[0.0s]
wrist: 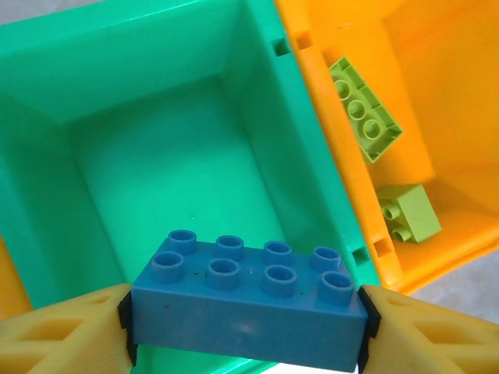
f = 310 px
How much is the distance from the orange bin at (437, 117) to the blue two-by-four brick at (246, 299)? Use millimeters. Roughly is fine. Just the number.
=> 192
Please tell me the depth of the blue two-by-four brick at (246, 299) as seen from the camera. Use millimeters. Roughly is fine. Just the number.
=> 77
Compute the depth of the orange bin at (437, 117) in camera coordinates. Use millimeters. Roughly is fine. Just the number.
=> 200
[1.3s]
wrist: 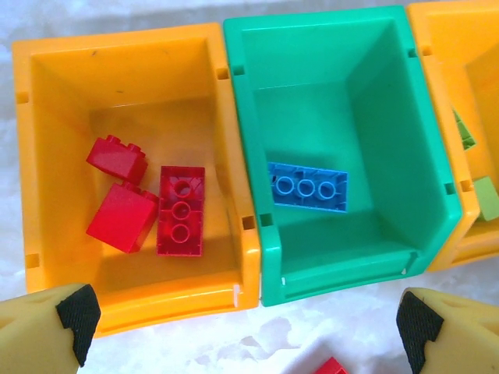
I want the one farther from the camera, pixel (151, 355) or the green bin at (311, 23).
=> pixel (151, 355)
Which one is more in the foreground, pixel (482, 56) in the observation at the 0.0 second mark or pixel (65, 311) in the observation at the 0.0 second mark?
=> pixel (65, 311) in the observation at the 0.0 second mark
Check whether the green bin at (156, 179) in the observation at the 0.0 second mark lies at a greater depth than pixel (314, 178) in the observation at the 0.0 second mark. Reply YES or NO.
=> YES
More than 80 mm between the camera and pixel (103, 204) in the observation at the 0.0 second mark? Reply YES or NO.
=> YES
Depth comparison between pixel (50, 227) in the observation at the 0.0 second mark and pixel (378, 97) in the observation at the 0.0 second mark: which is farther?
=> pixel (378, 97) in the observation at the 0.0 second mark
